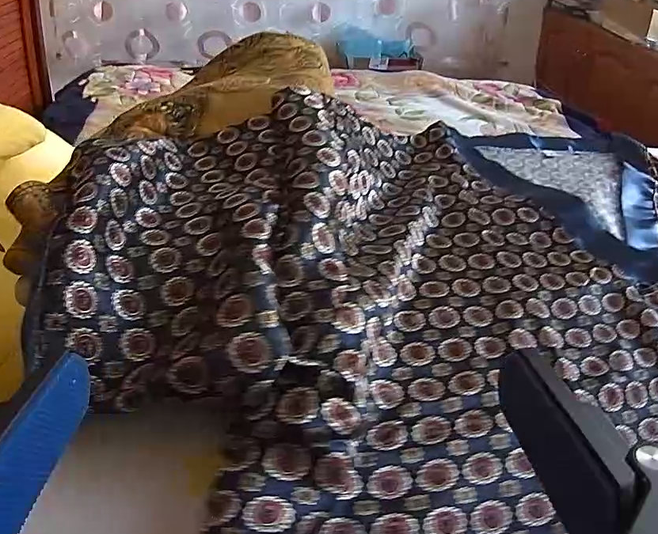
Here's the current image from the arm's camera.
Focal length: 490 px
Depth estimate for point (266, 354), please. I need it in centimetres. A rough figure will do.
Around 17 centimetres.

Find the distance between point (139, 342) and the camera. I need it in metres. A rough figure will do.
0.19 metres from the camera.

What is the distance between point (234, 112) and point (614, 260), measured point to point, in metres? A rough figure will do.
0.29 metres or so.

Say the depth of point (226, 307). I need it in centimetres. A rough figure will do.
It's roughly 19 centimetres from the lens.

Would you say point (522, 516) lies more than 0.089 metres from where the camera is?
yes

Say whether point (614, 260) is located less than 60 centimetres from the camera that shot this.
yes

